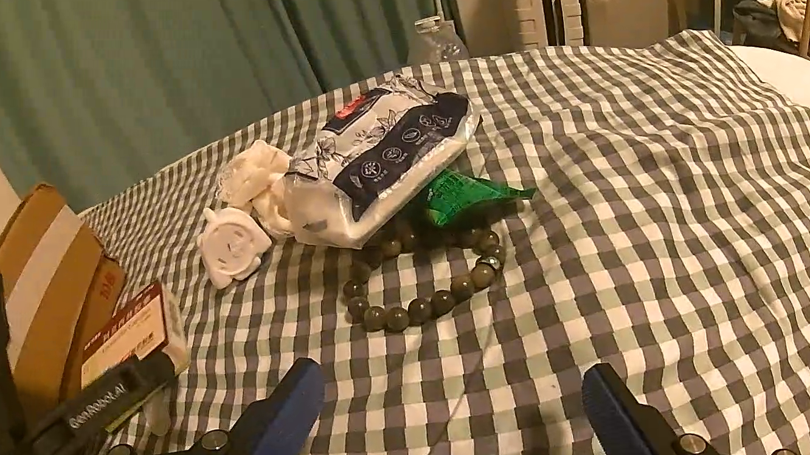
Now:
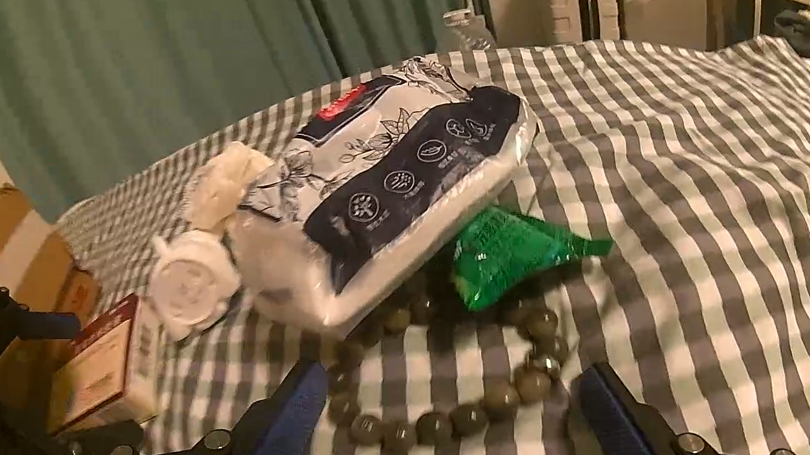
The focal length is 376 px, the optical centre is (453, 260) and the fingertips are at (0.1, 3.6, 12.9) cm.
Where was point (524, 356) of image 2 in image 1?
[477, 260]
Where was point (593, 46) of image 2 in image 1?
[537, 53]
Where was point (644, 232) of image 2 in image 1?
[561, 183]
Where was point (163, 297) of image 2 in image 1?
[212, 254]
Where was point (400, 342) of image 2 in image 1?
[395, 264]
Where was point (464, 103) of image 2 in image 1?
[431, 105]
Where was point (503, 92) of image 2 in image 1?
[458, 96]
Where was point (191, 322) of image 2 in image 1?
[233, 273]
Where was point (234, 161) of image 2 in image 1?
[260, 153]
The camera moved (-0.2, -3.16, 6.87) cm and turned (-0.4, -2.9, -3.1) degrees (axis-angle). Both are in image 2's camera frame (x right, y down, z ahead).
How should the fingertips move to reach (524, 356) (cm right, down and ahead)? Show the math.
Match in image 1: (477, 260)
Lens distortion: small
Corrected for the turn = (477, 260) rotated by (0.4, 2.9, 3.1) degrees = (496, 259)
Shift in y = 259 − 356 = -97 px
Pixels from centre = 259 − 260 = -1 px
Depth = (focal length × move down − pixels from centre × move ahead) ÷ shift = (376 × (-3.16) − (-1) × 6.87) ÷ (-97) = (-1188.16 − (-6.87)) ÷ (-97) = -1181.29 ÷ (-97) = 12.2 cm
Right of the camera = (x − centre x) × depth ÷ focal length = (524 − 453) × 12.2 ÷ 376 = 2.3 cm
Down from the camera = (y − centre y) × depth ÷ focal length = (356 − 260) × 12.2 ÷ 376 = 3.1 cm
From the fingertips = (right, down, depth) − fingertips = (2.3, 3.1, 12.2) − (0.1, 3.6, 12.9) = (2.2, -0.5, -0.7) cm
Between the fingers? maybe
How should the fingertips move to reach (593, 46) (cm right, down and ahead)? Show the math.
Match in image 1: (537, 53)
Lens distortion: too large to triangulate
Estimated depth ≈ 25.2 cm
Right of the camera ≈ 11.3 cm
Down from the camera ≈ -17.3 cm
From the fingertips = (right, down, depth) − fingertips = (11.3, -17.3, 25.2) − (0.1, 3.6, 12.9) = (11.2, -20.9, 12.3) cm
Between the fingers? no
